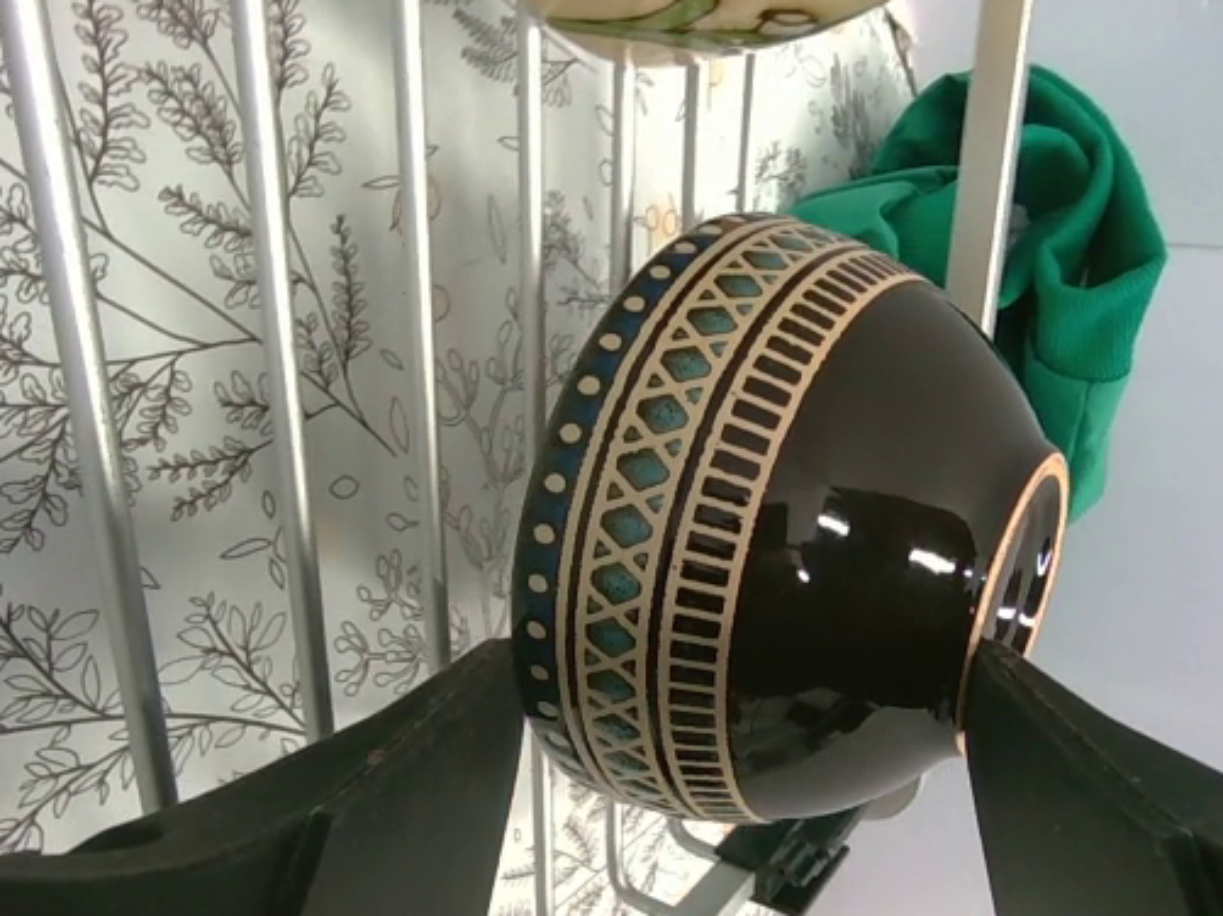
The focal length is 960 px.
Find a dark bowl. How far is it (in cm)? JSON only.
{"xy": [797, 490], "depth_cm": 12.8}
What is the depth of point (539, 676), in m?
0.14
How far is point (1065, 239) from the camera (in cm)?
30.2
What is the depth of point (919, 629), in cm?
13.3
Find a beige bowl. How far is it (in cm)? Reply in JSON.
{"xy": [641, 1], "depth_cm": 12.8}
